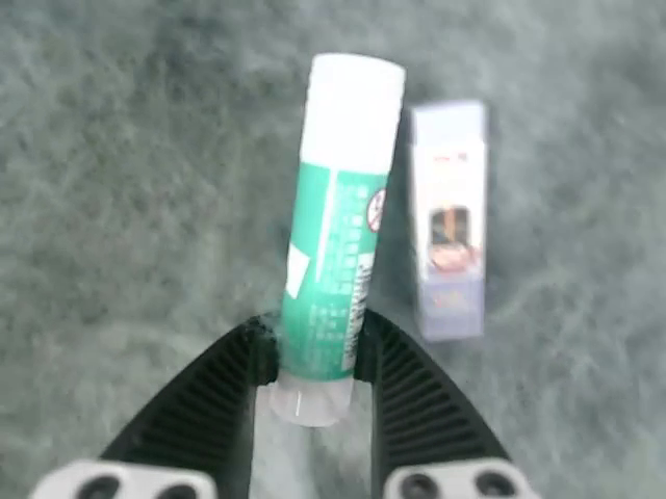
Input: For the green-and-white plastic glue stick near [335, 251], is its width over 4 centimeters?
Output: No
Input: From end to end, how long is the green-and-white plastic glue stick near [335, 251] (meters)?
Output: I make the green-and-white plastic glue stick near [335, 251] about 0.088 meters.
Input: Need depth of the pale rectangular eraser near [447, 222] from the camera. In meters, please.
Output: Its depth is about 0.115 meters.
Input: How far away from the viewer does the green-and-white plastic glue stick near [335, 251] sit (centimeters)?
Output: I'd estimate 10.5 centimeters.
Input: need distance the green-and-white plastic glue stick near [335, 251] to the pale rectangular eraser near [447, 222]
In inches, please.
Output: Close to 1.2 inches.
